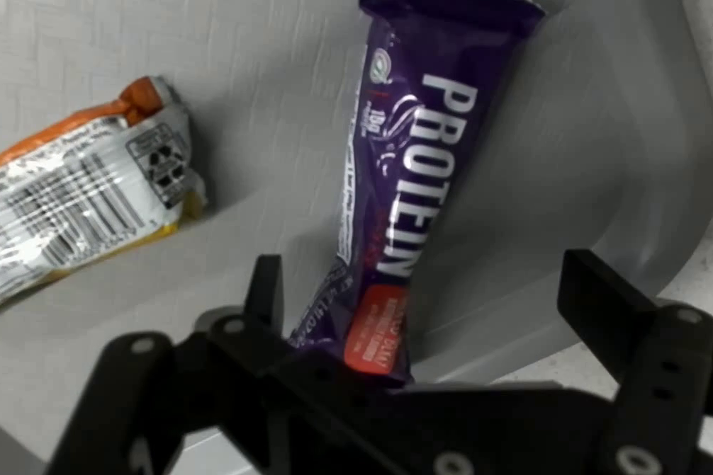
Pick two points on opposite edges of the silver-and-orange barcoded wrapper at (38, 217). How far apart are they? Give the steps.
Physical size: about 4.0 cm
Edges: (4, 151), (68, 274)
Apparent size = sqrt((68 - 4)^2 + (274 - 151)^2) = 139 px
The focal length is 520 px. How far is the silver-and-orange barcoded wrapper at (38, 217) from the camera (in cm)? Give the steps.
Depth = focal length * physical size / apparent size = 520 * 4.0 / 139 = 15.0 cm
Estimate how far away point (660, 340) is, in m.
0.099
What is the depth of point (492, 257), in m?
0.184
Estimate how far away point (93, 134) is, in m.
0.141
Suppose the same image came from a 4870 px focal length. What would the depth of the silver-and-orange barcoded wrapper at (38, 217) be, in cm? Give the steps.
Depth = focal length * physical size / apparent size = 4870 * 4.0 / 139 = 140.1 cm
